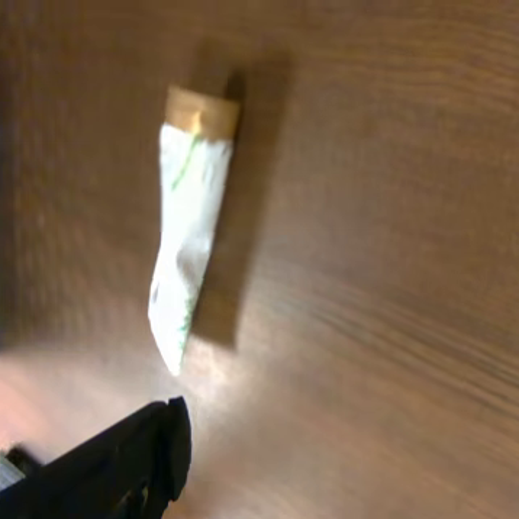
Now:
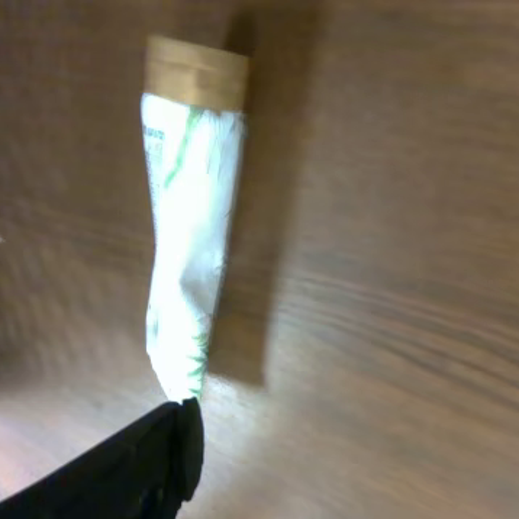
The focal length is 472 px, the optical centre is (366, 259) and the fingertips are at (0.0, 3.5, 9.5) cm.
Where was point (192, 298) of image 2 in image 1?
[184, 273]
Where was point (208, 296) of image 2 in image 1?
[197, 273]
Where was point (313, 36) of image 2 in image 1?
[285, 92]
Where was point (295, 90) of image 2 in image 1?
[270, 128]
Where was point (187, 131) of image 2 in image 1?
[190, 152]
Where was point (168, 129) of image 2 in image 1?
[177, 150]
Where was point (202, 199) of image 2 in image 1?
[197, 201]
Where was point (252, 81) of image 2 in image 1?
[241, 119]
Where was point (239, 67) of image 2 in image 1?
[232, 111]
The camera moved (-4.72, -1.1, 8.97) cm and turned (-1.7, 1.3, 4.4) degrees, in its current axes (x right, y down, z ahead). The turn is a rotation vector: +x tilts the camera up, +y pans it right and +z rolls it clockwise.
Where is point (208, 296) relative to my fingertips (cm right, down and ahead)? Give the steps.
Match in image 1: (197, 273)
Lens distortion: small
With the camera's turn undone = (197, 273) rotated by (1.7, -1.3, -4.4) degrees = (186, 272)
Parallax in y = 272 − 296 = -24 px
Pixels from centre = 272 − 259 = 13 px
Depth = (focal length × move down − pixels from centre × move ahead) ÷ parallax = (472 × (-1.1) − 13 × 8.97) ÷ (-24) = (-519.2 − 116.61) ÷ (-24) = -635.81 ÷ (-24) = 26.5 cm
Right of the camera = (x − centre x) × depth ÷ focal length = (208 − 366) × 26.5 ÷ 472 = -8.9 cm
Down from the camera = (y − centre y) × depth ÷ focal length = (296 − 259) × 26.5 ÷ 472 = 2.1 cm
Offset = (right, down, depth) − fingertips = (-8.9, 2.1, 26.5) − (0.0, 3.5, 9.5) = (-8.9, -1.4, 17.0) cm
Between the fingers? no
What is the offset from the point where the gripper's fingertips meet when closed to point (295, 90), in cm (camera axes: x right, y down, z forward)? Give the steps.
Match in image 1: (270, 128)
Lens distortion: small
With the camera's turn undone = (270, 128) rotated by (1.7, -1.3, -4.4) degrees = (247, 120)
Parallax in x = 247 − 295 = -48 px
Pixels from centre = 247 − 366 = -119 px
Depth = (focal length × move right − pixels from centre × move ahead) ÷ parallax = (472 × (-4.72) − (-119) × 8.97) ÷ (-48) = (-2227.84 − (-1067.43)) ÷ (-48) = -1160.41 ÷ (-48) = 24.2 cm
Right of the camera = (x − centre x) × depth ÷ focal length = (295 − 366) × 24.2 ÷ 472 = -3.6 cm
Down from the camera = (y − centre y) × depth ÷ focal length = (90 − 259) × 24.2 ÷ 472 = -8.7 cm
Offset = (right, down, depth) − fingertips = (-3.6, -8.7, 24.2) − (0.0, 3.5, 9.5) = (-3.6, -12.2, 14.7) cm
Between the fingers? no
